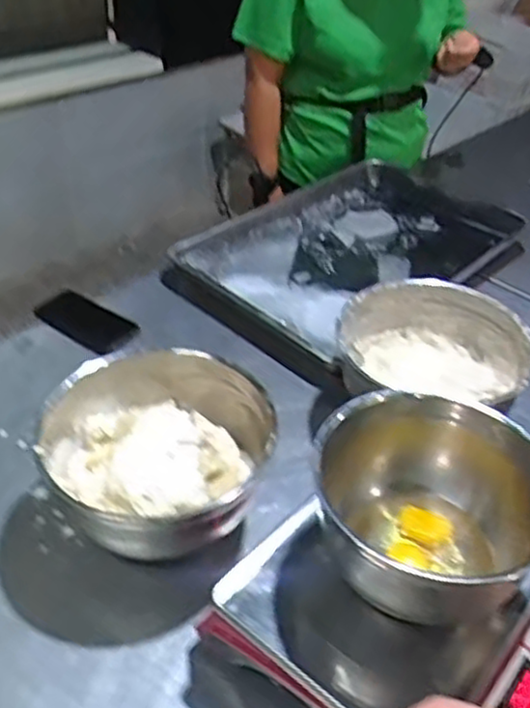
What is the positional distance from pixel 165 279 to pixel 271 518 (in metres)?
0.473

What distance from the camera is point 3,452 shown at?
2.945ft

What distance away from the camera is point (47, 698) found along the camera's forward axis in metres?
0.680

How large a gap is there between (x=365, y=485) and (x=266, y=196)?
908 millimetres

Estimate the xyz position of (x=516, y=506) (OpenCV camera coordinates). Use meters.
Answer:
(0.230, 0.140, 0.662)

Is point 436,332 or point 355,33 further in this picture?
point 355,33

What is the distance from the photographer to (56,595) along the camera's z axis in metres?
0.759

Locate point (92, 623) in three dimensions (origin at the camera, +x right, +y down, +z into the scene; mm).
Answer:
(-176, 275, 754)

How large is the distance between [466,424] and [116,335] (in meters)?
0.558

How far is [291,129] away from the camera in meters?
1.450

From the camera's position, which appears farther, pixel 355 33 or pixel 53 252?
pixel 53 252

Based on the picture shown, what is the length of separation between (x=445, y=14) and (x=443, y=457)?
1.045 metres

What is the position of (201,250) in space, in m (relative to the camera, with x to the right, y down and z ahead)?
(-0.102, -0.166, 1.158)

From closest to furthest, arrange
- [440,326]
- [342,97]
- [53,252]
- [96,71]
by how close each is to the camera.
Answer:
[440,326] < [342,97] < [96,71] < [53,252]

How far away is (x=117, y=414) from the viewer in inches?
33.69

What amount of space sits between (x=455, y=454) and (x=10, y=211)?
192.4cm

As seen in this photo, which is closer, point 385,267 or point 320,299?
point 320,299

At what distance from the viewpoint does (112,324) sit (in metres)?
1.075

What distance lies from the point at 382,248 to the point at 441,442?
62.5cm

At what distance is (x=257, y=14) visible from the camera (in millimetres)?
1309

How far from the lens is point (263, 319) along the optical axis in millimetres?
1046

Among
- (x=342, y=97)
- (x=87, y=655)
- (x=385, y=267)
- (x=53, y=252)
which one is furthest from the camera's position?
(x=53, y=252)

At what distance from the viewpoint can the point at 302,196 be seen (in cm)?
135.9
